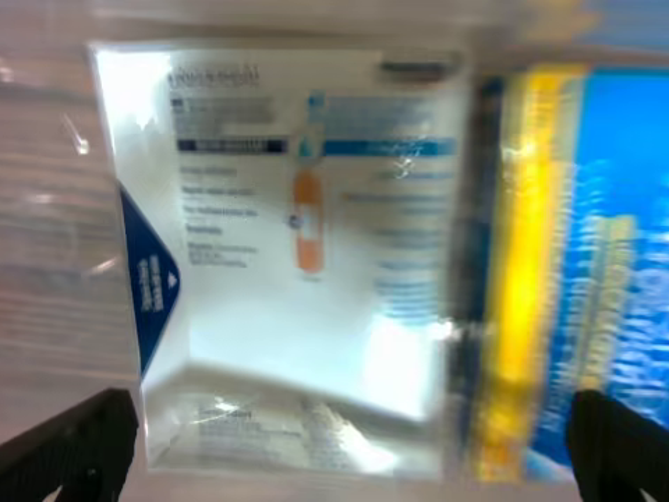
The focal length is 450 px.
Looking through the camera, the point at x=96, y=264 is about 154 millimeters away.
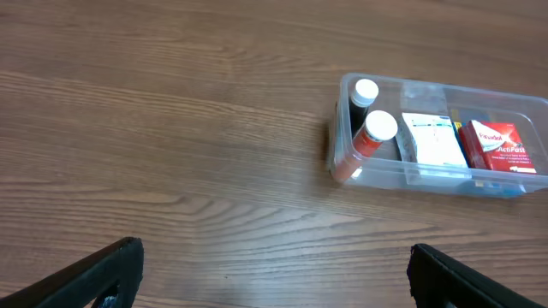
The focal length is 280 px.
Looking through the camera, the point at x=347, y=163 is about 343 millimeters away.
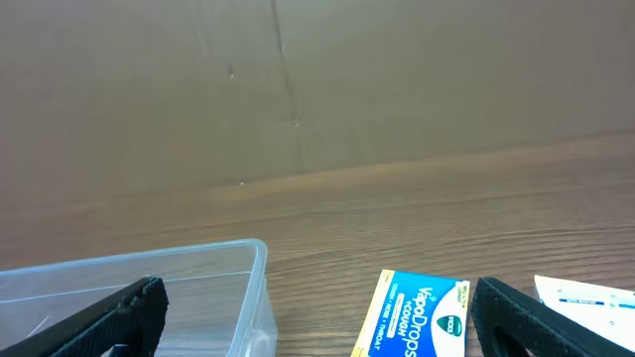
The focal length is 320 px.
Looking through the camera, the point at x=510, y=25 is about 521 millimeters away.
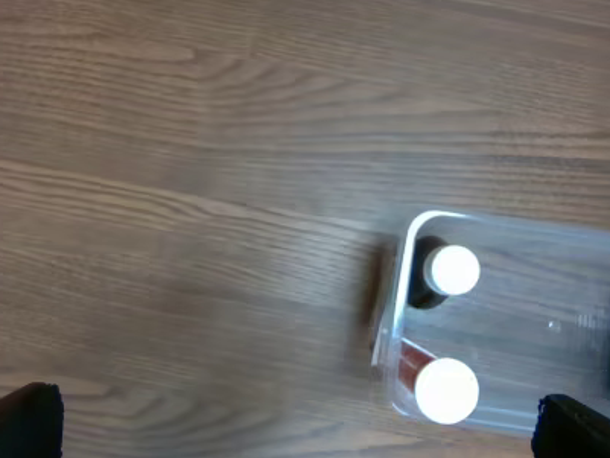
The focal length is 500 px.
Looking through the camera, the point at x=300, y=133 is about 415 millimeters away.
